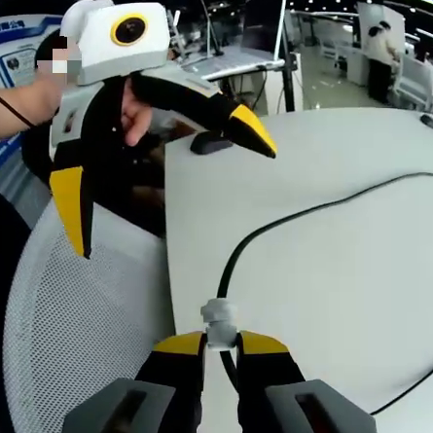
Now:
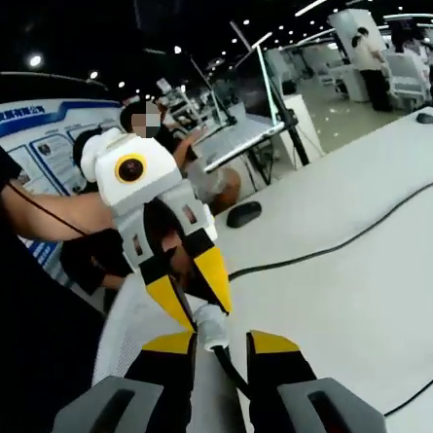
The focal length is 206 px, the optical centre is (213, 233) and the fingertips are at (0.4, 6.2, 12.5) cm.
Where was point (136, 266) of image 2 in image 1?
[54, 145]
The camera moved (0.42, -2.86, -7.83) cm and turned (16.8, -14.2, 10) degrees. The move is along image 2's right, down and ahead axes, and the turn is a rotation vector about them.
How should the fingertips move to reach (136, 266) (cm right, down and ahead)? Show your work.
In image 1: (54, 145)
Lens distortion: too large to triangulate
Estimated depth ≈ 16.4 cm
Right of the camera ≈ -6.5 cm
Down from the camera ≈ 2.8 cm
Offset = (right, down, depth) - fingertips = (-6.5, 2.8, 16.4) - (0.4, 6.2, 12.5) = (-6.9, -3.4, 3.9) cm
Would closing now pinch that exact spot? no
